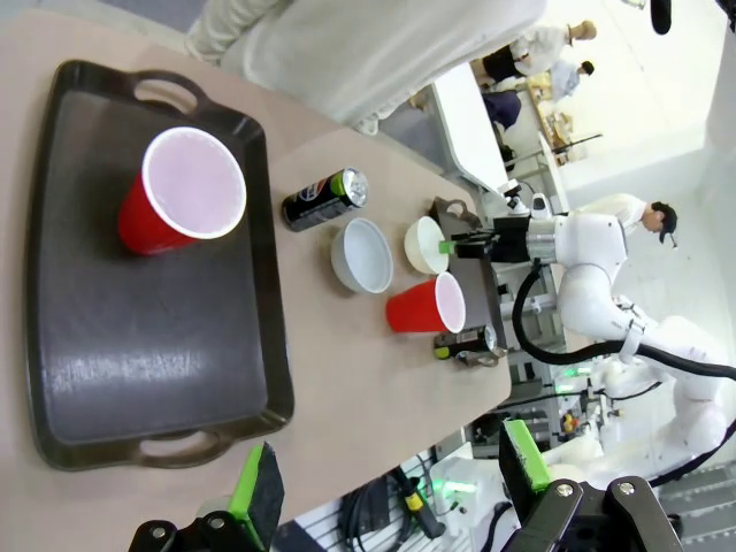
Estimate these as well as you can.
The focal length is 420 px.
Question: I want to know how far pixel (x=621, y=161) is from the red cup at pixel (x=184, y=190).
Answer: Straight-line distance, pixel (x=621, y=161) to the red cup at pixel (x=184, y=190): 418 cm.

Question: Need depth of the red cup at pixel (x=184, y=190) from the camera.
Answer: The depth of the red cup at pixel (x=184, y=190) is 36 cm.

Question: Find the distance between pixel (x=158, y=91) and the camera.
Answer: Measured from the camera, pixel (x=158, y=91) is 40 cm away.

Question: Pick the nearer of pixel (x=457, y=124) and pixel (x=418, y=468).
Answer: Comparing pixel (x=457, y=124) and pixel (x=418, y=468), the smaller distance from the camera belongs to pixel (x=418, y=468).

